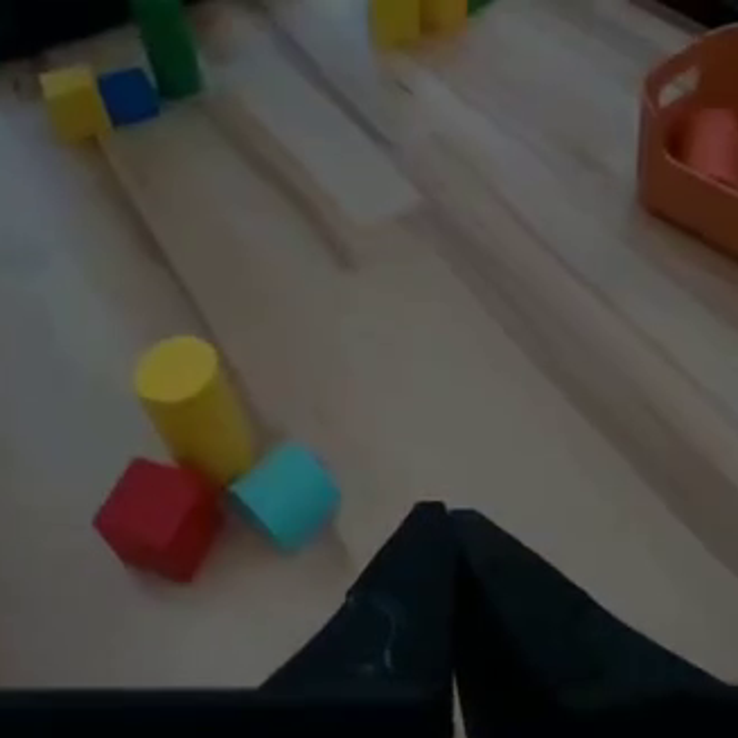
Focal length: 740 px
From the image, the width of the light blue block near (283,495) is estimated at 33 mm.
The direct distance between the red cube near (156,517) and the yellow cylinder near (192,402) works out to 42 mm.
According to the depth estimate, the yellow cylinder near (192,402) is 246 mm from the camera.
